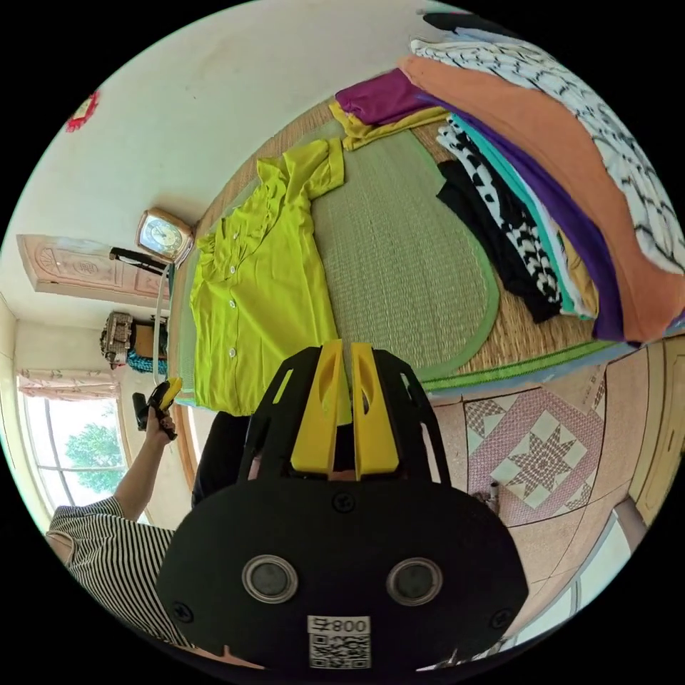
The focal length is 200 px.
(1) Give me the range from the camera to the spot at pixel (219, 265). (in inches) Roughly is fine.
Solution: 22 in
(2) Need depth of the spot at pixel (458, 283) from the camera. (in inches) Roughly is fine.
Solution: 8 in
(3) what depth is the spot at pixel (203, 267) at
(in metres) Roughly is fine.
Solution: 0.60 m
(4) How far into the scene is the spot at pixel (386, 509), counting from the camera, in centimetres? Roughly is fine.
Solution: 4 cm
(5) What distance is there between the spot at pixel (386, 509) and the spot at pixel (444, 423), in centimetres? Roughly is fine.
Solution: 85 cm
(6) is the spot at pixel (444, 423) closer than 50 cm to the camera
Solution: No
